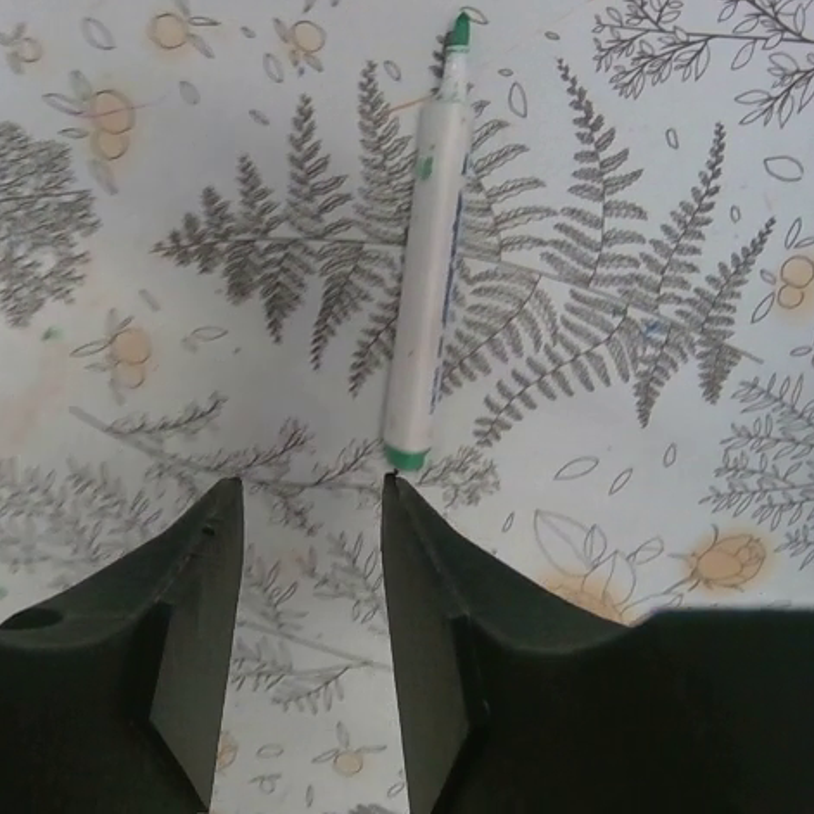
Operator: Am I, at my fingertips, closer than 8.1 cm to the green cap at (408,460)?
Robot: yes
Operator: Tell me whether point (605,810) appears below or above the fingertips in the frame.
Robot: Point (605,810) appears below the fingertips in the frame.
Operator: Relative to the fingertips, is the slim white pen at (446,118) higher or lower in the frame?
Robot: The slim white pen at (446,118) is higher in the frame.
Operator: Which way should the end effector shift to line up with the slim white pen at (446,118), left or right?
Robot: Easy: right.
